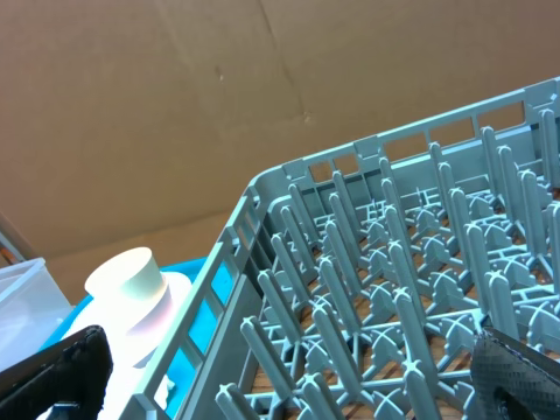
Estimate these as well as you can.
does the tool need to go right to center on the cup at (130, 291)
Nope

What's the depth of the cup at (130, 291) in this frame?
About 39.0 centimetres

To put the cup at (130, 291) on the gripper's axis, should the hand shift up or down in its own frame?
Down

